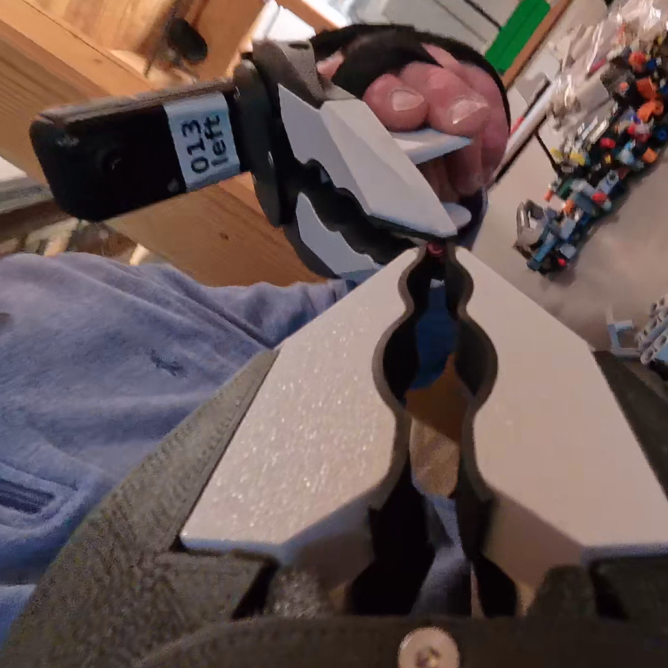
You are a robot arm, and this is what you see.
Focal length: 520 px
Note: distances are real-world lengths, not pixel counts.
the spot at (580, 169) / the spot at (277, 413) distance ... 338 millimetres
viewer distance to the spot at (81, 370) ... 338 millimetres
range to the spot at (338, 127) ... 163 millimetres
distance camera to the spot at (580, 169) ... 338 millimetres
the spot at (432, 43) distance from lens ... 213 millimetres
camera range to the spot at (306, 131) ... 186 millimetres
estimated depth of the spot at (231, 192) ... 792 millimetres
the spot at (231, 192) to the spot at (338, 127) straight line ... 661 millimetres
